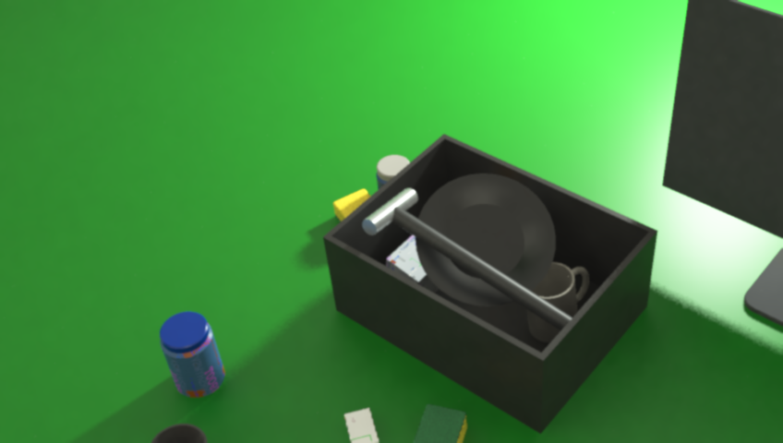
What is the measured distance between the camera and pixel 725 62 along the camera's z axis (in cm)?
145.1

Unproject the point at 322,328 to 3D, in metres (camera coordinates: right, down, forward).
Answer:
(-0.111, 0.172, 1.639)

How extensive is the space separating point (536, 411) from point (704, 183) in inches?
18.69

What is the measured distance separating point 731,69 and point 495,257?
43.7 centimetres

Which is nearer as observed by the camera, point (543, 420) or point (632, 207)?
point (543, 420)

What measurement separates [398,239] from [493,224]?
204 mm

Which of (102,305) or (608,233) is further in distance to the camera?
(102,305)

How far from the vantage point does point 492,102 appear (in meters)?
2.026

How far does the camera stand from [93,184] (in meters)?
1.946

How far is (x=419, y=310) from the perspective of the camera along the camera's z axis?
4.865ft

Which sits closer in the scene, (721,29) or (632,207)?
(721,29)

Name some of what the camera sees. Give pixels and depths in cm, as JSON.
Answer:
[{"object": "hammer", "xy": [461, 257], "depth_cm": 150.2}, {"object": "plate", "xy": [488, 233], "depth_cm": 156.4}]

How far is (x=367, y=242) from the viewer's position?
1.636m

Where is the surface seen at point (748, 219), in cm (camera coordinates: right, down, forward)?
(56.0, -0.4, 159.3)

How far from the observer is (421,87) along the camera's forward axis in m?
2.083

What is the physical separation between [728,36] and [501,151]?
0.575 meters

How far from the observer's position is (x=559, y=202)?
62.78 inches

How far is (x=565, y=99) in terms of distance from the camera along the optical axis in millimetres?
2015
